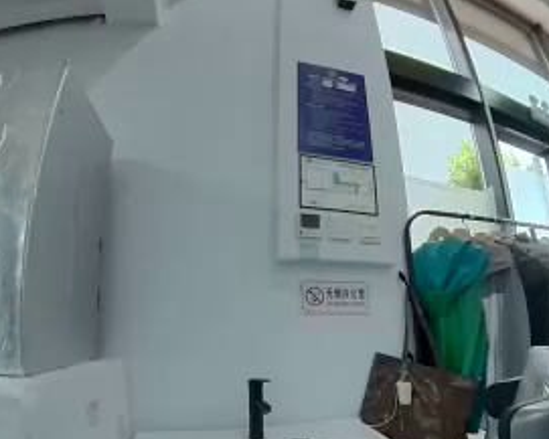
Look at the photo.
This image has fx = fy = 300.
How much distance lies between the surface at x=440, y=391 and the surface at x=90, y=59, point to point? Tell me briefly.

The distance separating the surface at x=440, y=391 and the surface at x=90, y=59 is roughly 177 cm.

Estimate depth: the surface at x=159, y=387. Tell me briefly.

The distance between the lens and the surface at x=159, y=387 is 78 cm.

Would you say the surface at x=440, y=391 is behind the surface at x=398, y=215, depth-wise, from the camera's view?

no

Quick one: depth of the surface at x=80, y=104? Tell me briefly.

The range from the camera to the surface at x=80, y=104 is 70 cm.

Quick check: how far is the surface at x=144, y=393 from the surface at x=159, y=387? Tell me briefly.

Going straight from the surface at x=144, y=393 to the surface at x=159, y=387 covers 5 cm.

